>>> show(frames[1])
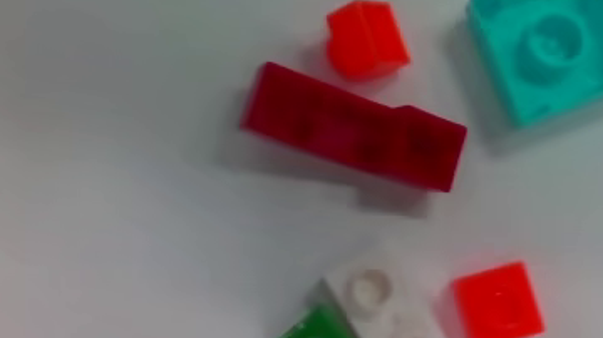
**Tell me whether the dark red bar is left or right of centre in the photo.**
right

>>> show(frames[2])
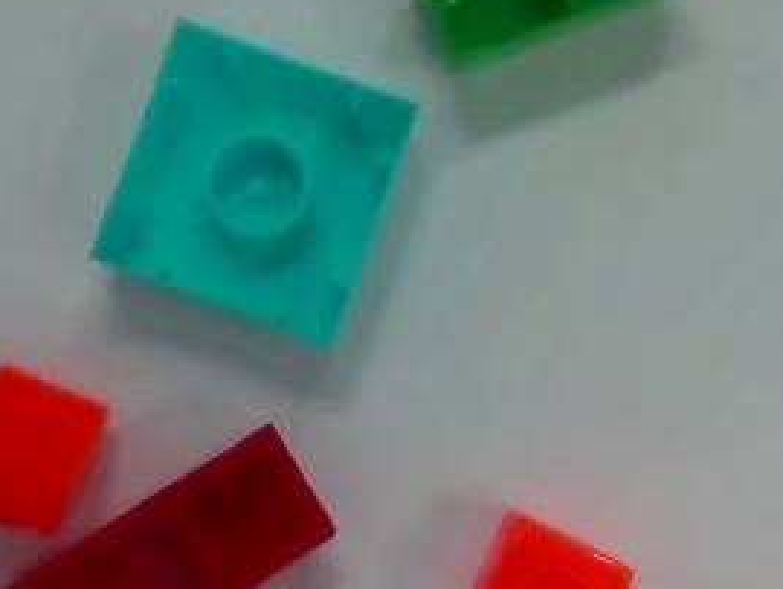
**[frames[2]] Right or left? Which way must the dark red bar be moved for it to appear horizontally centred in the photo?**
right

